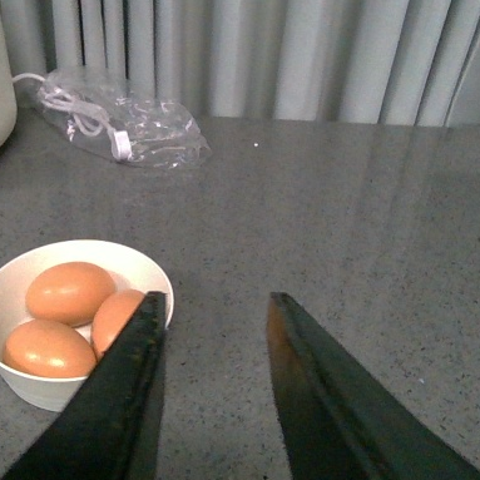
Centering the claw on the egg near (44, 347) means moving it 7.5 cm left and 14.1 cm down.
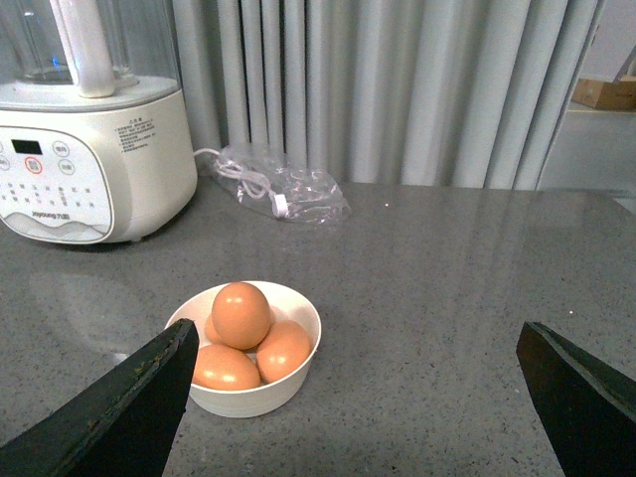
Centering the claw on the egg near (283, 350) means moving it 3.4 cm left and 14.2 cm down.
